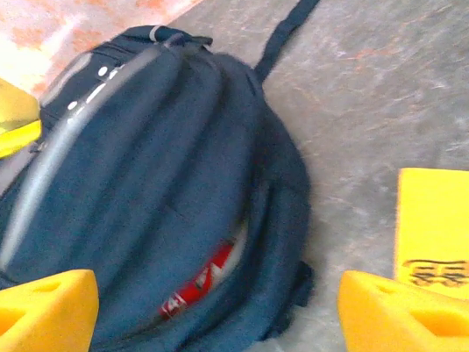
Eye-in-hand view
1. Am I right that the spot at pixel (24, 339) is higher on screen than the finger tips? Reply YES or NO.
NO.
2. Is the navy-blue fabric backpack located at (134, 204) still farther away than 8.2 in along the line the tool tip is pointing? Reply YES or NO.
NO.
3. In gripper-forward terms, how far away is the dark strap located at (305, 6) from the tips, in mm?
Around 382 mm.
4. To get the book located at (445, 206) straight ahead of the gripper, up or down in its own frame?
Down.
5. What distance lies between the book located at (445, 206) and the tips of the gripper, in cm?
Around 20.7 cm.
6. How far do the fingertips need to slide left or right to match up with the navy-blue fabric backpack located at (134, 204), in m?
0.060 m to the left.
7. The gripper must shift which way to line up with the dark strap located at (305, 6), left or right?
Right.
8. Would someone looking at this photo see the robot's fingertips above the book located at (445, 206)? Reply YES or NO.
NO.
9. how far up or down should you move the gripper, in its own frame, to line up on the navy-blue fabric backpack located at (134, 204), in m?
0.067 m down.
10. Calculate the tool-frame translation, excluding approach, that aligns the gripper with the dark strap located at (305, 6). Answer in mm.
107 mm to the right, 56 mm up.
